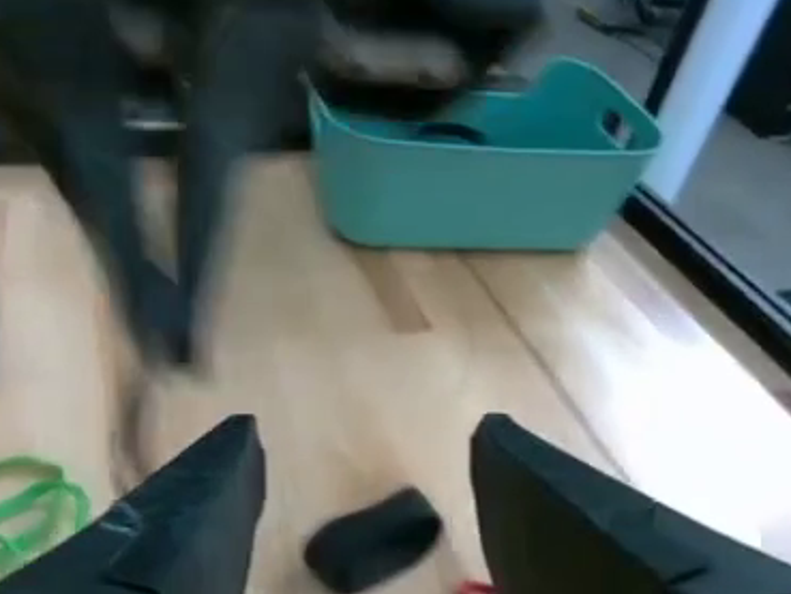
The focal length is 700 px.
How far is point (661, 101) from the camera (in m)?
1.617
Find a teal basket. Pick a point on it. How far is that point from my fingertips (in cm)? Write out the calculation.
Where the fingertips would meet: at (380, 448), depth ≈ 10.9 cm
Teal basket: at (513, 174), depth ≈ 38.6 cm
Forward = object depth − fingertip depth = 38.6 − 10.9 = 27.7 cm
Right of the fingertips ≈ 10.1 cm
Down from the fingertips ≈ -10.4 cm
Straight-line distance = √(forward² + right² + down²) = √(27.7² + 10.1² + (-10.4)²) = 31.3 cm
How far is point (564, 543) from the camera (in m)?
0.076
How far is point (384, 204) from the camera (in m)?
0.396
